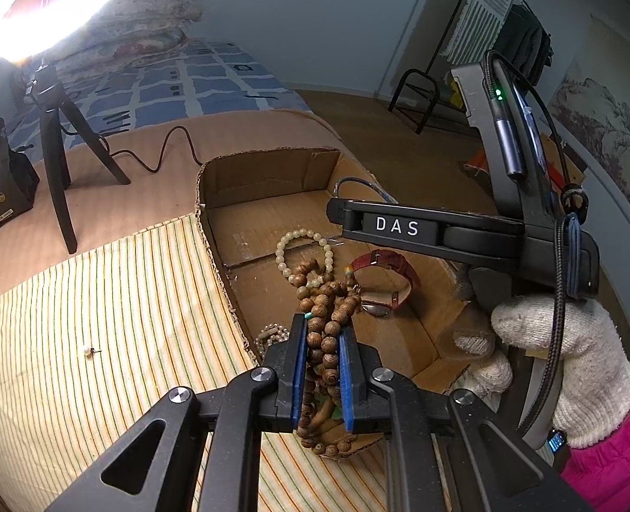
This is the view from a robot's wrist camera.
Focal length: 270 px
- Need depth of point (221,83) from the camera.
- Somewhere near 57.3 centimetres.
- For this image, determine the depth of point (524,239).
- About 8.0 centimetres from the camera.
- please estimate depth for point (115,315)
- Roughly 18.2 centimetres from the viewpoint.
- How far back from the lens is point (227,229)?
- 25.9 centimetres, roughly.
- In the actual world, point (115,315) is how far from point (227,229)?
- 14.1 centimetres
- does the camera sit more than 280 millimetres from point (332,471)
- No.
